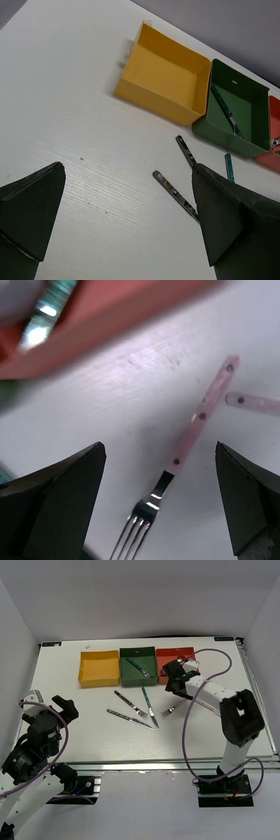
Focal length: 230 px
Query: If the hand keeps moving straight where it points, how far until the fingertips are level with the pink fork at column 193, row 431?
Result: 4.6 centimeters.
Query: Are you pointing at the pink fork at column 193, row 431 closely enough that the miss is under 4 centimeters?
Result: No.
